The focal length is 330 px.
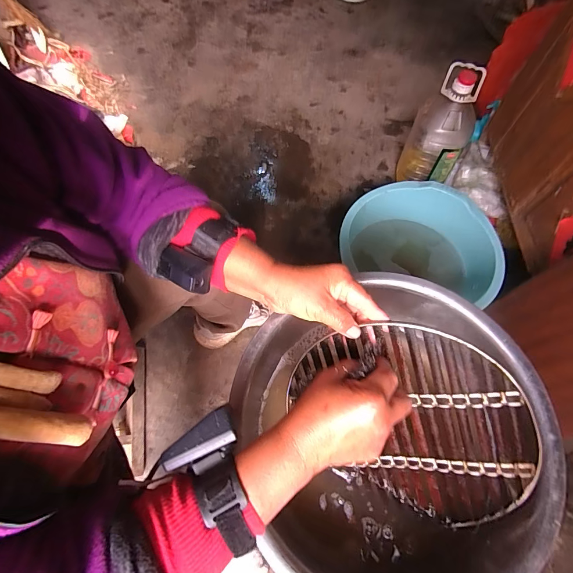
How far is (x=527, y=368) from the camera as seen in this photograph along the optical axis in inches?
15.65

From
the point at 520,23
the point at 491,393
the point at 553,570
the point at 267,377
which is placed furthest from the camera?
the point at 520,23

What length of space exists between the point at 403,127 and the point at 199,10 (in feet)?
3.899

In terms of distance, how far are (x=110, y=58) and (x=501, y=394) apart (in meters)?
1.830

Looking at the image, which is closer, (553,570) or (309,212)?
(553,570)

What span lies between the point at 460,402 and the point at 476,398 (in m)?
0.016

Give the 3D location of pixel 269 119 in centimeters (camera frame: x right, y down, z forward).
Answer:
(-6.4, -62.4, 122.9)

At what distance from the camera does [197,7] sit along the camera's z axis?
1602 mm

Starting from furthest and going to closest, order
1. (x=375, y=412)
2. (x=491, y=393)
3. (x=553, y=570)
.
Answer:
1. (x=553, y=570)
2. (x=491, y=393)
3. (x=375, y=412)

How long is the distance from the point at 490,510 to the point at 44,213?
52.2cm

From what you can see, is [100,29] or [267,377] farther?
[100,29]

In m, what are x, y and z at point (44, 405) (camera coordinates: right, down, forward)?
(-0.165, 0.081, 0.224)

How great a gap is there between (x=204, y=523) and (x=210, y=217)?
28.3cm

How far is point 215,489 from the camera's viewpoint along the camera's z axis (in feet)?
0.829

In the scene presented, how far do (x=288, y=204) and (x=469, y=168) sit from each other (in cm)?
55.0

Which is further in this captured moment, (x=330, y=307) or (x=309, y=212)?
(x=309, y=212)

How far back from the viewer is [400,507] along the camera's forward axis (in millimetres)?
402

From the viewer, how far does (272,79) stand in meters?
1.344

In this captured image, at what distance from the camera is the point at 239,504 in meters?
0.254

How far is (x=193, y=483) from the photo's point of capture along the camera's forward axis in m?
0.267

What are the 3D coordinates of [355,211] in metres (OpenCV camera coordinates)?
(0.175, -0.191, 0.836)

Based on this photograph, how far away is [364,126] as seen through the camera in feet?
4.029

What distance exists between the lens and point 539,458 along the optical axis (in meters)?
0.331
